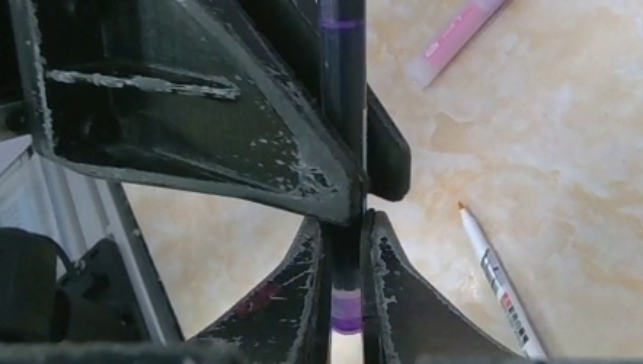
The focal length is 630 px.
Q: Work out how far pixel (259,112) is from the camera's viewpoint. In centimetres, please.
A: 13.3 cm
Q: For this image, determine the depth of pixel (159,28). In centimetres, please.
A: 14.2 cm
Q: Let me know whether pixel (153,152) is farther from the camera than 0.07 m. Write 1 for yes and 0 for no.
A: 1
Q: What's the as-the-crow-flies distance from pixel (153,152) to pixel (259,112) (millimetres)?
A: 37 mm
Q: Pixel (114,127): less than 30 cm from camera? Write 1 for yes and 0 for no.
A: 1
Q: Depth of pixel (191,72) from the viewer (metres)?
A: 0.141 m
